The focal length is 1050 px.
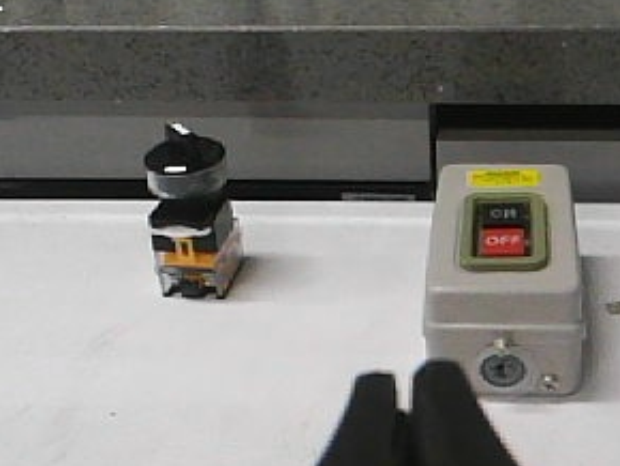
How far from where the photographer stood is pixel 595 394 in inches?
15.44

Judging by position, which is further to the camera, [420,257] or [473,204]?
[420,257]

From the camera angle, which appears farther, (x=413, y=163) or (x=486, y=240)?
(x=413, y=163)

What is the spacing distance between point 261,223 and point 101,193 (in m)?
0.097

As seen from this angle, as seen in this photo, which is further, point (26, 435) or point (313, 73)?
point (313, 73)

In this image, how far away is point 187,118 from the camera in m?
0.534

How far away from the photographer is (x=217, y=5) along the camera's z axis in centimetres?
53.3

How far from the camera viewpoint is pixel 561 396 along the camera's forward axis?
0.392 meters

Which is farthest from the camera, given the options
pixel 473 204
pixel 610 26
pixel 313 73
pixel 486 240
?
pixel 313 73

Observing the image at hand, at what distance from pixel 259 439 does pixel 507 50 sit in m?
0.212

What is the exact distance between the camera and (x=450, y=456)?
0.301ft

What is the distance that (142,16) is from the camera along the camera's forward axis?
1.726 ft

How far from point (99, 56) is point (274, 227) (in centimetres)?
11.8

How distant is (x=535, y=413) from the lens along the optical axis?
386mm

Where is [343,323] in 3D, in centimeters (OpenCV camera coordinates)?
(1.4, 3.8, 44.9)

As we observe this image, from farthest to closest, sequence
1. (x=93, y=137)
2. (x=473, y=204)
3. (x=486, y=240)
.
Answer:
(x=93, y=137) → (x=473, y=204) → (x=486, y=240)

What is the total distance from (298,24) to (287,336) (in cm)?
15.2

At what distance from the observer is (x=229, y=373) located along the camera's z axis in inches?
16.80

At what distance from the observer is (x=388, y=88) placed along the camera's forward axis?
500 mm

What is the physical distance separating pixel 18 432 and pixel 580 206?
27.8cm

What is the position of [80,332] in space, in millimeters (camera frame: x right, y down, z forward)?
(-96, 41, 461)

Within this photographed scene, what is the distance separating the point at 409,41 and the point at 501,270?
0.149 m

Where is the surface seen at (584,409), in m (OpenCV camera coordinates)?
(0.101, 0.065, 0.386)
